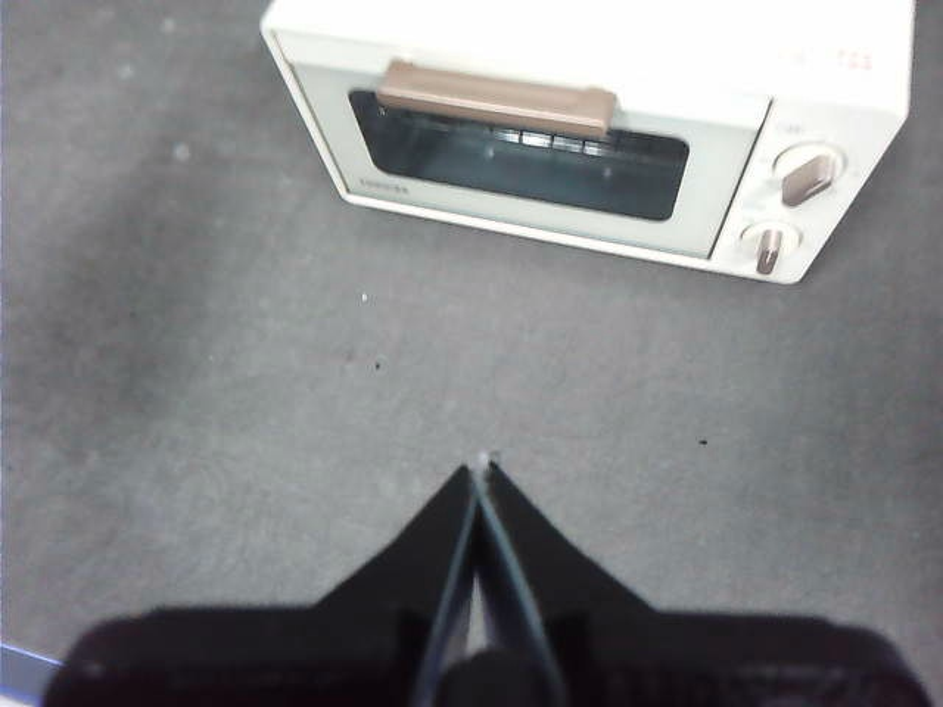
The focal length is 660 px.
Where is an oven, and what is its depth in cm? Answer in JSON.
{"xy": [590, 118], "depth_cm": 35.8}
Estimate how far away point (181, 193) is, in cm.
59.4
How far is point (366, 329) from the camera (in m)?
0.528
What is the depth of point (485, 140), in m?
0.436
